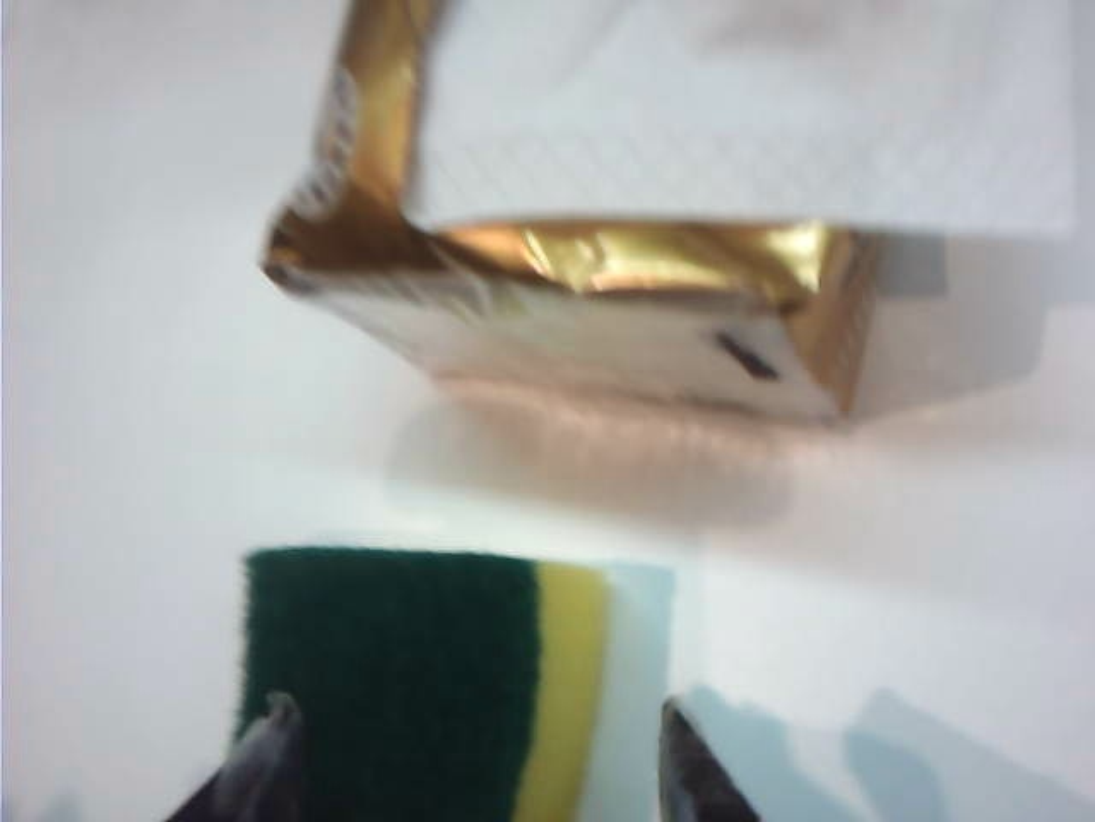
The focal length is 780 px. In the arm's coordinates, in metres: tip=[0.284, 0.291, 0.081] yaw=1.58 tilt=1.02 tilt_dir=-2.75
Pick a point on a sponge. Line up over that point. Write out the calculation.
Sponge: at (438, 672)
Going straight down, the gripper lands at: (674, 713)
Offset right in the image ≈ -0.033 m
Offset up in the image ≈ 0.006 m
Image right, in the arm's axes = (cos(yaw), sin(yaw)) = (cos(1.58), sin(1.58)) = (-0.009, 1.000)
Image up, in the arm's axes = (-sin(yaw), cos(yaw)) = (-1.000, -0.009)
Move = offset right × image right + offset up × image up = -0.033 × (-0.009, 1.000) + 0.006 × (-1.000, -0.009) = (-0.006, -0.033) m
Goal = tip + move = (0.284, 0.291) + (-0.006, -0.033) = (0.278, 0.258) m
Distance to move = √((-0.006)² + (-0.033)²) = 0.034 m
Lined up already (within 0.02 m)? 0.034 ≥ 0.02, so no
